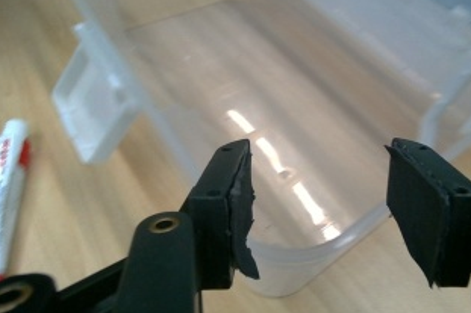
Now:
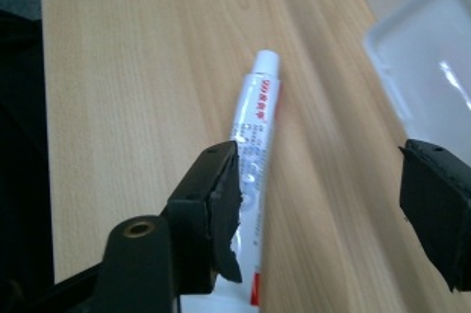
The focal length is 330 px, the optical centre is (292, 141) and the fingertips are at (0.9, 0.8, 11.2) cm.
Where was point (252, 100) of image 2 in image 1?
out of view
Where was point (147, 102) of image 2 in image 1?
out of view
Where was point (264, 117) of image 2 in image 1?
[5, 164]
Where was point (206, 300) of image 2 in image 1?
out of view
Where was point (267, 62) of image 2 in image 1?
[13, 126]
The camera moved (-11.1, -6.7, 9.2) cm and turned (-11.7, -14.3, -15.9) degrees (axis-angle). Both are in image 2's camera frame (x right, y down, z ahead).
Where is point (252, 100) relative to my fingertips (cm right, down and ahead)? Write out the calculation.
In image 1: out of view, so can't triangulate
Depth by eye ≈ 16.5 cm
Right of the camera = (x - centre x) × depth / focal length = (252 - 292) × 16.5 / 330 = -2.0 cm
Down from the camera = (y - centre y) × depth / focal length = (100 - 141) × 16.5 / 330 = -2.0 cm
Offset = (right, down, depth) - fingertips = (-2.0, -2.0, 16.5) - (0.9, 0.8, 11.2) = (-2.9, -2.8, 5.3) cm
Between the fingers? no
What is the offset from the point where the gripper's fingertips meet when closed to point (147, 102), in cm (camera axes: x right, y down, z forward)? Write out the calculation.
In image 1: out of view, so can't triangulate
Depth by eye ≈ 18.5 cm
Right of the camera = (x - centre x) × depth / focal length = (147 - 292) × 18.5 / 330 = -8.1 cm
Down from the camera = (y - centre y) × depth / focal length = (102 - 141) × 18.5 / 330 = -2.2 cm
Offset = (right, down, depth) - fingertips = (-8.1, -2.2, 18.5) - (0.9, 0.8, 11.2) = (-9.0, -3.0, 7.3) cm
Between the fingers? no
